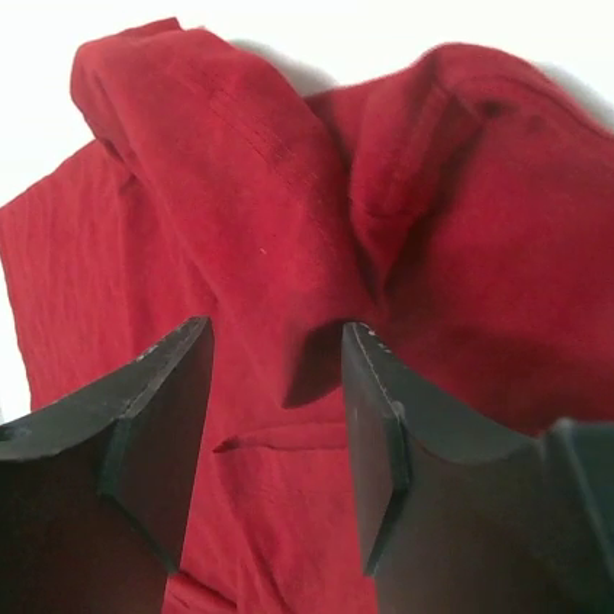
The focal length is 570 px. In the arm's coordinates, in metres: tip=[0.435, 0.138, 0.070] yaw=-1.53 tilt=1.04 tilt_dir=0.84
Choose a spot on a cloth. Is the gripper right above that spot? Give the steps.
Cloth: at (275, 336)
Going straight down, the gripper lands at: (326, 324)
Gap right in the image ≈ -0.016 m
Gap up in the image ≈ -0.007 m
Image right, in the arm's axes = (cos(yaw), sin(yaw)) = (cos(-1.53), sin(-1.53)) = (0.041, -0.999)
Image up, in the arm's axes = (-sin(yaw), cos(yaw)) = (0.999, 0.041)
Move = gap right × image right + gap up × image up = -0.016 × (0.041, -0.999) + (-0.007) × (0.999, 0.041) = (-0.008, 0.016) m
Goal = tip + move = (0.435, 0.138) + (-0.008, 0.016) = (0.427, 0.154) m
Length of the move = √((-0.008)² + 0.016²) = 0.018 m
Lined up (within 0.02 m)? 0.018 < 0.02, so yes
